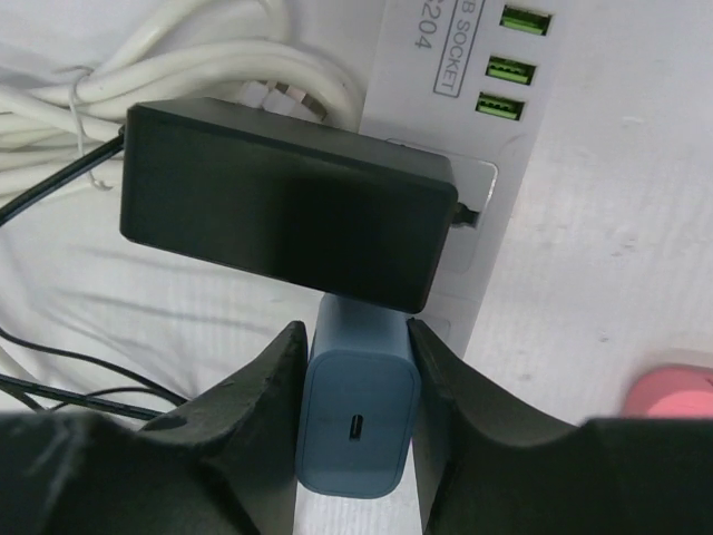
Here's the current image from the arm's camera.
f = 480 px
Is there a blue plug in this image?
Yes
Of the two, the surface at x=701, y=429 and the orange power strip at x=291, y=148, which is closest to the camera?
I'd need a view that shows the orange power strip, and this one doesn't.
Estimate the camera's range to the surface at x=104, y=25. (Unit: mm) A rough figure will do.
The depth is 163 millimetres.
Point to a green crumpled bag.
The camera can't see the green crumpled bag from here.
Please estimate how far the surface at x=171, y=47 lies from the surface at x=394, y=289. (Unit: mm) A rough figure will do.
Around 123 millimetres, point to point.
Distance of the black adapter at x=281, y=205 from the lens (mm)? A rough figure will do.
98 millimetres.
